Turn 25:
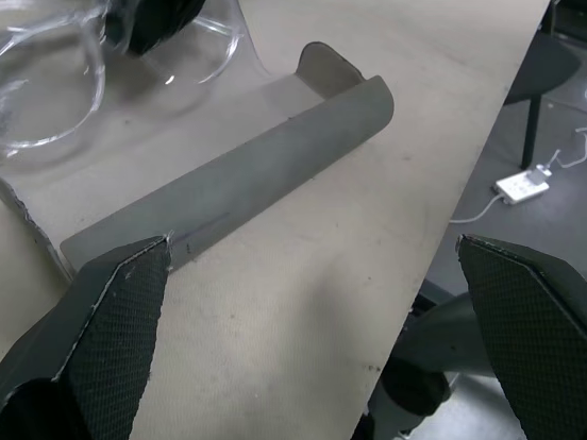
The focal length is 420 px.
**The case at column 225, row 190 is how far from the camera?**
Around 5.3 inches

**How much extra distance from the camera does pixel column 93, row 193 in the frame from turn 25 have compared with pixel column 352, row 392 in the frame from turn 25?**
Around 1.2 inches

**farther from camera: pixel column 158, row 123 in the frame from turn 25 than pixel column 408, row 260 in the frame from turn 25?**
Yep

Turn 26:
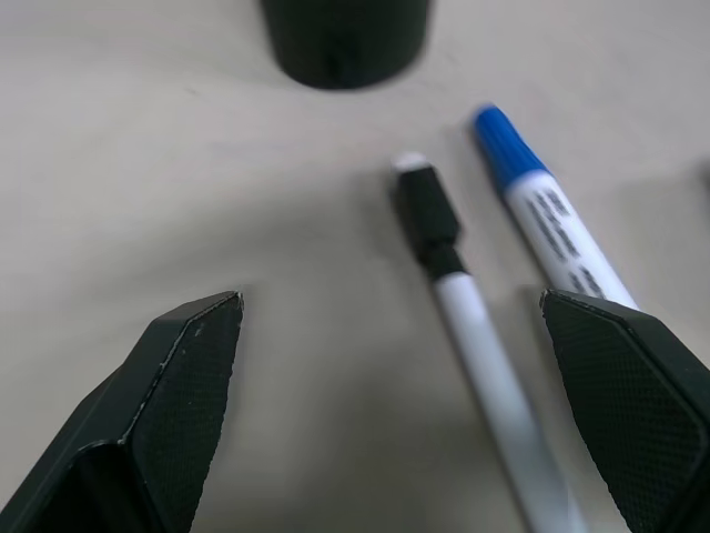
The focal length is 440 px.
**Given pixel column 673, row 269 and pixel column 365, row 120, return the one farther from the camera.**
Pixel column 365, row 120

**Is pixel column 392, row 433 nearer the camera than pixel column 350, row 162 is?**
Yep

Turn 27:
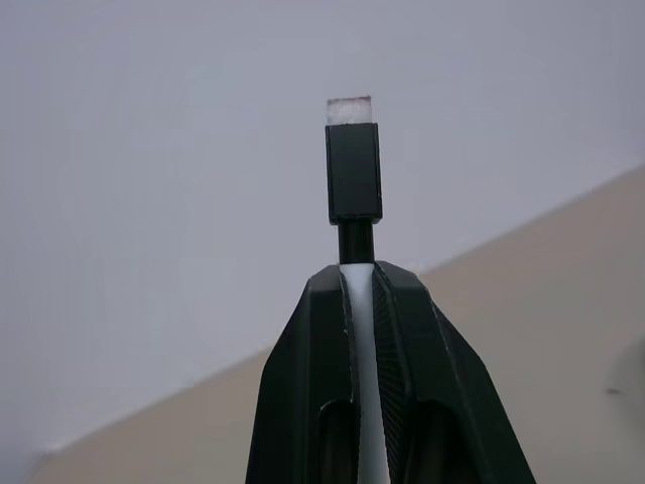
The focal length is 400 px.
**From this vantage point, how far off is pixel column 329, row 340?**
Around 2.5 inches

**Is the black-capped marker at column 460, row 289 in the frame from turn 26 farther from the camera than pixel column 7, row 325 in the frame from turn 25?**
Nope

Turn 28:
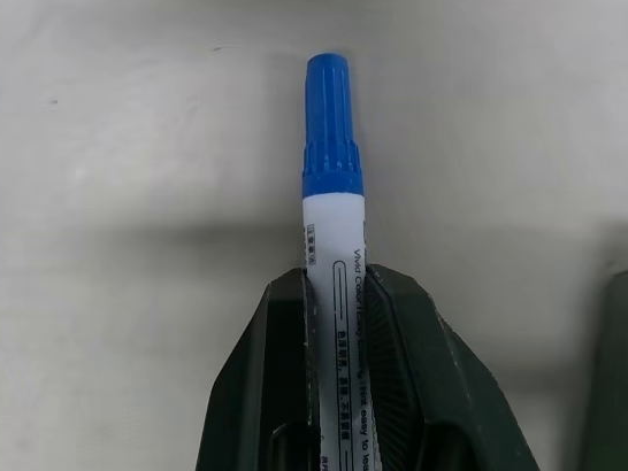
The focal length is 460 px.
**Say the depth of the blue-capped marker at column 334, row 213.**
Around 3.6 inches

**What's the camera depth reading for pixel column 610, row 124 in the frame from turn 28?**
Around 4.3 inches

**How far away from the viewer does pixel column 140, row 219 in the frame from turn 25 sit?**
Around 4.8 inches

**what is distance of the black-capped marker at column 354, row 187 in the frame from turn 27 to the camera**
Around 3.9 inches

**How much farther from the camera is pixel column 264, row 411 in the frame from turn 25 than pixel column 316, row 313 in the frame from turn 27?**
2.1 inches

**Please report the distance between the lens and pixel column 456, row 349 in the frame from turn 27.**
Around 2.6 inches

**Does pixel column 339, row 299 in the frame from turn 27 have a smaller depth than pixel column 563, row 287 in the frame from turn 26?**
Yep

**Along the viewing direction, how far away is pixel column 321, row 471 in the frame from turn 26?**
Around 3.5 inches

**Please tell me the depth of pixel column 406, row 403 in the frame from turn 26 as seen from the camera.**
Around 3.8 inches

